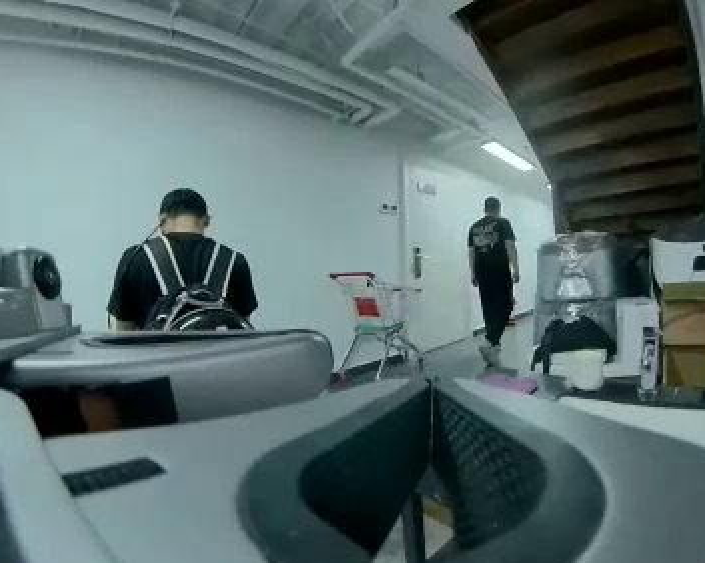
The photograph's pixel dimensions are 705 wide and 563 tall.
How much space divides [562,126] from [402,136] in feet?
5.295

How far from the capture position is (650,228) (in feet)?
5.567

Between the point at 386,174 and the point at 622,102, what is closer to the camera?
the point at 622,102

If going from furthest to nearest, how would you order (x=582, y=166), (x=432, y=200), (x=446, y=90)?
(x=432, y=200), (x=446, y=90), (x=582, y=166)

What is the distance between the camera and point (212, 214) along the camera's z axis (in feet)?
6.416

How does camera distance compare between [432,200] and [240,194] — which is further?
[432,200]

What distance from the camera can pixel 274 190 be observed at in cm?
217.9

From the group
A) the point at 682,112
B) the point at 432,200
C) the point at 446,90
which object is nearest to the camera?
the point at 682,112

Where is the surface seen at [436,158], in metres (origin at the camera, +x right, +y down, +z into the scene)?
(0.906, -1.387, 3.121)

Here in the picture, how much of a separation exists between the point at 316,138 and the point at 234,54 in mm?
909

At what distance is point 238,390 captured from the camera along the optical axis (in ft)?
0.325

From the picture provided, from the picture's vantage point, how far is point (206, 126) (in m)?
1.869

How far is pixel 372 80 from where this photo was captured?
6.728 ft

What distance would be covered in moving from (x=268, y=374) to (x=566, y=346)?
5.058ft

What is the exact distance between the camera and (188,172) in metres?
1.850

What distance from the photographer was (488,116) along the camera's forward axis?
7.633ft

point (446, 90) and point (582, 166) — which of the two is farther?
point (446, 90)

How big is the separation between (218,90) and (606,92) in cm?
263.7

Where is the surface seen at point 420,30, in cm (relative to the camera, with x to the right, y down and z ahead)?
(32.2, -148.4, 139.6)

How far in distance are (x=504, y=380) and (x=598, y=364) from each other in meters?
0.269

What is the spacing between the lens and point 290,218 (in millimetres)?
2254

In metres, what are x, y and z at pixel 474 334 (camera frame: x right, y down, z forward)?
(1.460, 0.690, 3.513)

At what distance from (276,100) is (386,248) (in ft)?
5.095
